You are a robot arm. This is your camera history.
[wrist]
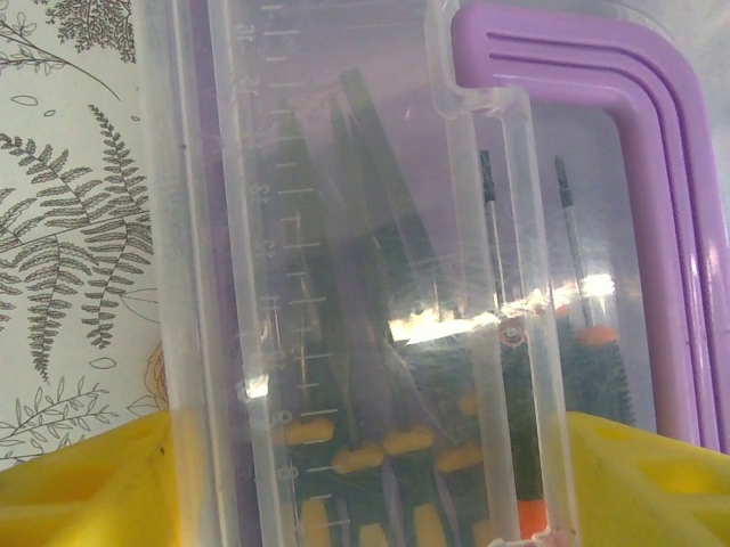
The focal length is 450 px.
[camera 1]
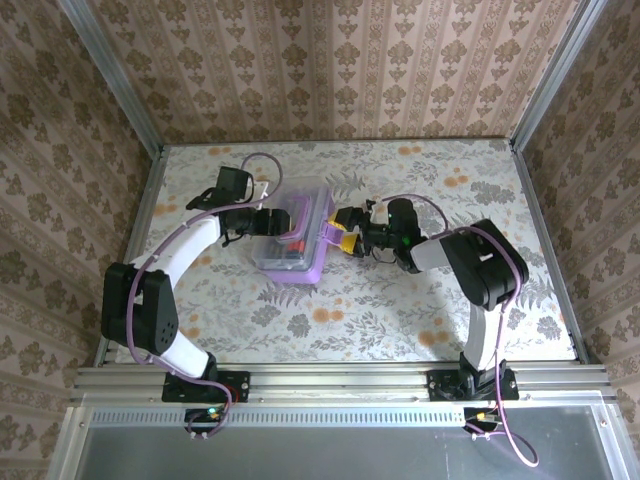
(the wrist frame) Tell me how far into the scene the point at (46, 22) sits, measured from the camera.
7.1 inches
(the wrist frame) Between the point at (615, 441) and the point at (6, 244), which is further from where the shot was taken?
The point at (6, 244)
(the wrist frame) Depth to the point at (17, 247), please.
6.7 inches
